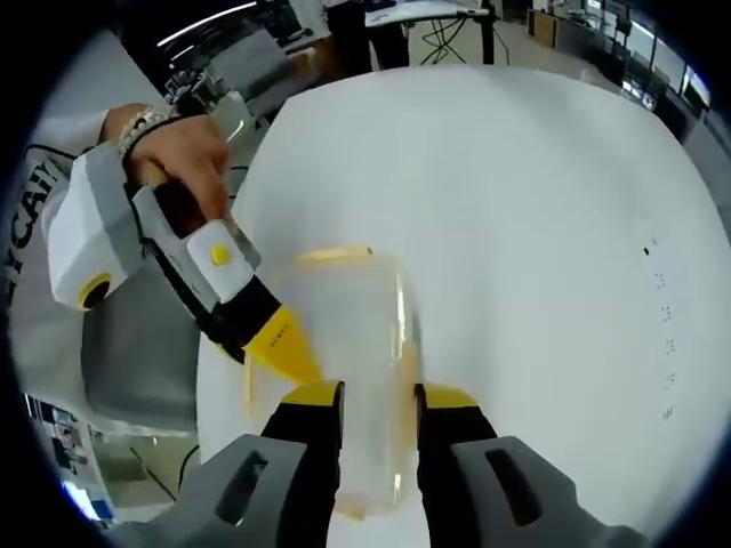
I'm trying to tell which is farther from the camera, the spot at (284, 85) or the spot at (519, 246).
spot at (284, 85)

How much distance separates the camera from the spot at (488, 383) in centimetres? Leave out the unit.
16.9

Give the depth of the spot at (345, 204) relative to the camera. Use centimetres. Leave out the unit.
26.8

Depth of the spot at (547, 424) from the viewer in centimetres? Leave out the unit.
13.9

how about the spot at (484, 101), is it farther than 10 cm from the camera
Yes

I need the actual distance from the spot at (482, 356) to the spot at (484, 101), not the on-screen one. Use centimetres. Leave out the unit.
39.0

